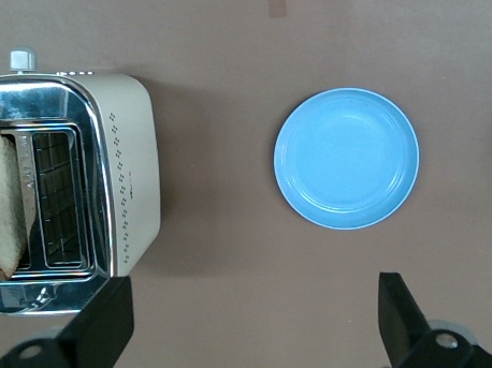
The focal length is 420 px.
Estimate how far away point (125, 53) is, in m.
0.57
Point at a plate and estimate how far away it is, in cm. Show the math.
Pixel: (347, 151)
Edge pixels: (274, 158), (418, 158)
Span in pixels = 418 - 274 = 144 px
True span ~ 19.9 cm
Distance from the camera = focal length * true span / span in pixels = 420 * 19.9 / 144 = 58.0 cm
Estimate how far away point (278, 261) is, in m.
0.61
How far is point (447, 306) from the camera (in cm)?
62.4
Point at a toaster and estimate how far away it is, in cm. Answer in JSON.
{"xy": [80, 128], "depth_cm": 40.1}
